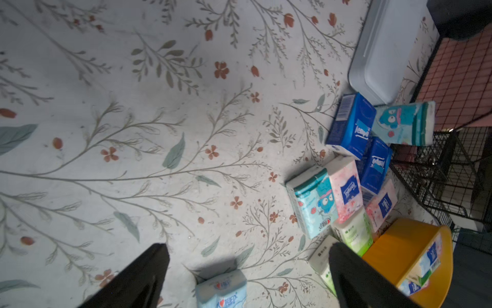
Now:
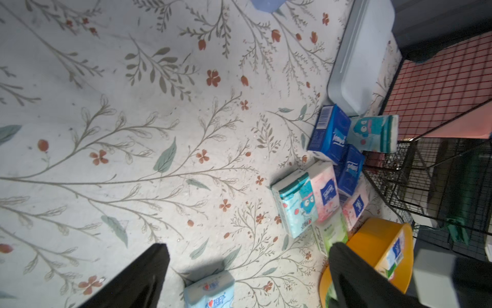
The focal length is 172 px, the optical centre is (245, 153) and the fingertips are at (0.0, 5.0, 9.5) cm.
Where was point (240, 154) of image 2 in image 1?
[251, 149]
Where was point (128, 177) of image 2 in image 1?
[138, 173]
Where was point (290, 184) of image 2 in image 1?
[306, 181]
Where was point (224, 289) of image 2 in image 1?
[235, 288]
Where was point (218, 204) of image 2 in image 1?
[229, 201]
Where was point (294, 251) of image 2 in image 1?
[311, 251]
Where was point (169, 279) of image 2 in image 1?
[181, 276]
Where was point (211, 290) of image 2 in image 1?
[222, 289]
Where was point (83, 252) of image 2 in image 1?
[98, 246]
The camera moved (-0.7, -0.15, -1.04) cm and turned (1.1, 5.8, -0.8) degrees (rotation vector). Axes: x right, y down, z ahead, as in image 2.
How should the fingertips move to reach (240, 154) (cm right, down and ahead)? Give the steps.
Same point in image 1: (251, 149)
Lens distortion: small
Corrected for the turn = (251, 149) rotated by (-1.1, -5.8, 0.8) degrees = (234, 152)
Shift in x = 234 - 240 = -6 px, too small to triangulate
Depth ≈ 21.1 cm
Right of the camera = (x - centre x) * depth / focal length = (240 - 245) * 21.1 / 172 = -0.6 cm
Down from the camera = (y - centre y) * depth / focal length = (154 - 153) * 21.1 / 172 = 0.1 cm
Offset = (right, down, depth) - fingertips = (-0.6, 0.1, 21.1) - (0.0, 5.0, 9.5) = (-0.6, -4.9, 11.6) cm
If I closed now, would that point be between the fingertips? no
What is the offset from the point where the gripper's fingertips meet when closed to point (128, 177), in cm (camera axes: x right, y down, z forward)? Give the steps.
Same point in image 1: (138, 173)
Lens distortion: small
Corrected for the turn = (138, 173) rotated by (-1.1, -5.8, 0.8) degrees = (111, 176)
Shift in x = 111 - 128 = -17 px
Pixels from centre = 111 - 245 = -134 px
Depth = (focal length * move right - pixels from centre * move ahead) / shift = (172 * (-0.7) - (-134) * (-1.04)) / (-17) = (-120.4 - 139.36) / (-17) = -259.76 / (-17) = 15.3 cm
Right of the camera ≈ -10.4 cm
Down from the camera ≈ 1.9 cm
Offset = (right, down, depth) - fingertips = (-10.4, 1.9, 15.3) - (0.0, 5.0, 9.5) = (-10.4, -3.1, 5.8) cm
If I closed now, would that point be between the fingertips? no
